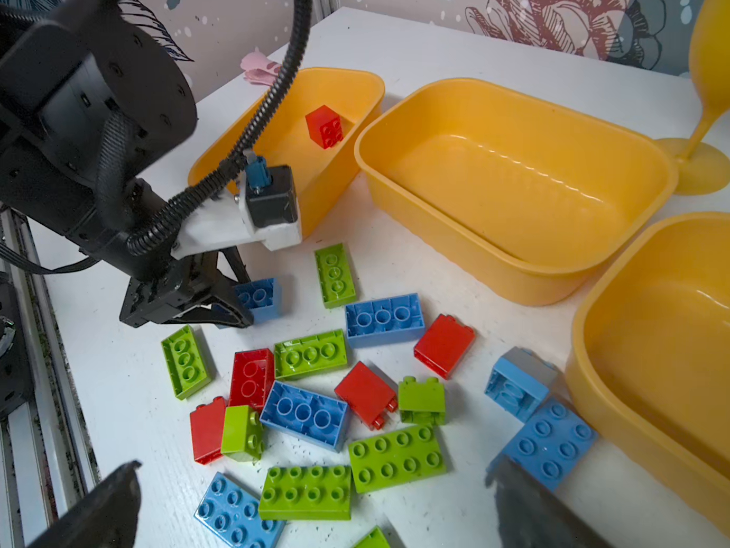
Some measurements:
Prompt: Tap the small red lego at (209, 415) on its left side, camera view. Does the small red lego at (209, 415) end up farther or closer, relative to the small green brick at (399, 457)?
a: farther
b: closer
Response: b

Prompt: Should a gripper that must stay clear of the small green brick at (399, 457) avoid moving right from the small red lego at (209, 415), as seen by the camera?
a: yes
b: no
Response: a

